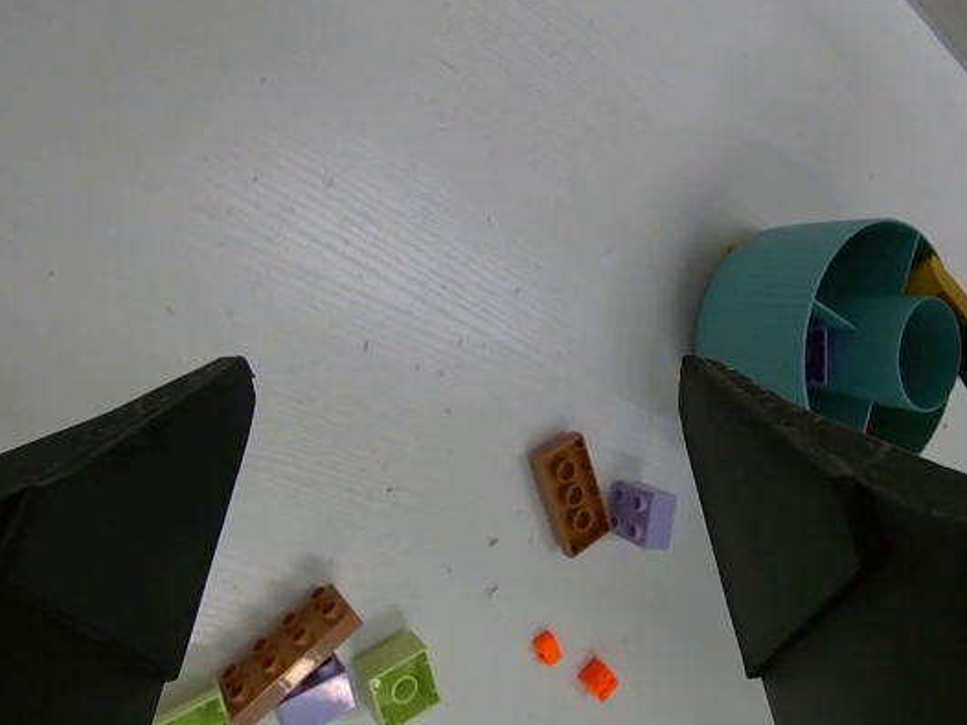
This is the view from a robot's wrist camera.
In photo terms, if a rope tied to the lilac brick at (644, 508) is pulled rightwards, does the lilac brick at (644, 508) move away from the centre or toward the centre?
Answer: away from the centre
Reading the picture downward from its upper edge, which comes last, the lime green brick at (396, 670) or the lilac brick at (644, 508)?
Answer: the lime green brick
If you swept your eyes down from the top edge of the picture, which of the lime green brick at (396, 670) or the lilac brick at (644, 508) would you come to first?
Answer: the lilac brick
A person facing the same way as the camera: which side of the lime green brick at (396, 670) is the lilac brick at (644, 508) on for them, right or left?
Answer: right
